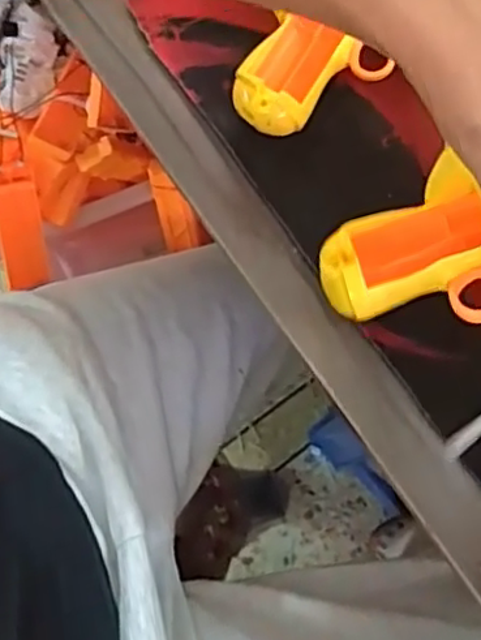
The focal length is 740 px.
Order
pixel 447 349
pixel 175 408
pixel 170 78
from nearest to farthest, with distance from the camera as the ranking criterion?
pixel 447 349 < pixel 170 78 < pixel 175 408

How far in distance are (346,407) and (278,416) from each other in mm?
703

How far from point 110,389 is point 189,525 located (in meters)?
0.11

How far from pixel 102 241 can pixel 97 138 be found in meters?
0.15

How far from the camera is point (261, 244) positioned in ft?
1.22

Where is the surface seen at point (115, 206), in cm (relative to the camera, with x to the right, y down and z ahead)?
(-10.2, -9.5, 60.8)

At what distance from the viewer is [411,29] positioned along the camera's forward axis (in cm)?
22.4

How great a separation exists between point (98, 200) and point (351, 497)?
56.7 cm

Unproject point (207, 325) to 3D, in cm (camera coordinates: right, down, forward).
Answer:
(-2.2, 0.0, 53.9)

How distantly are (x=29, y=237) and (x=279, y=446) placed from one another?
0.54 metres

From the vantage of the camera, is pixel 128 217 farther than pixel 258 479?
No

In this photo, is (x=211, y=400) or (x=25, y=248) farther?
(x=25, y=248)

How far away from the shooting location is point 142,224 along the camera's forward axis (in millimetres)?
692

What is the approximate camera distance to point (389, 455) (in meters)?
0.35

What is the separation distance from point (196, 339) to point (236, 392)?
49 mm

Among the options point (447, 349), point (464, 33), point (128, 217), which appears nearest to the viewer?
point (464, 33)

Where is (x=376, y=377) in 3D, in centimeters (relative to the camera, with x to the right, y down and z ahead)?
(6.4, 2.5, 35.4)

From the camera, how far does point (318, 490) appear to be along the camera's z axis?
1018 mm

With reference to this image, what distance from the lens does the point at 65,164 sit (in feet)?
1.85

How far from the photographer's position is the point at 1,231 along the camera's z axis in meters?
0.59

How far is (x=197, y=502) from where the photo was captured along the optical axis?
0.54 meters

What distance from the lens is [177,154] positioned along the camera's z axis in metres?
0.38

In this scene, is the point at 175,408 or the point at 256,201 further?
the point at 175,408
